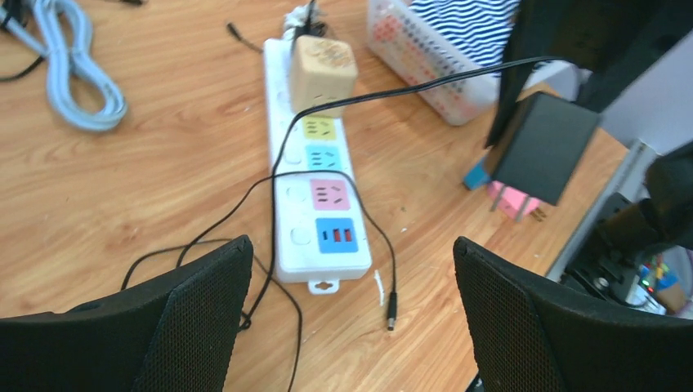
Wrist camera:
Assuming camera axes x right, y up, z backward, what's the position vector of the black plug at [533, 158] with respect to the gripper fingertips, in cm? (8.0, 3.6, -0.5)
Position of the power strip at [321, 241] w.r.t. the fingertips, camera axes x right, y up, z backward, in cm. (-2.5, -1.6, -14.7)
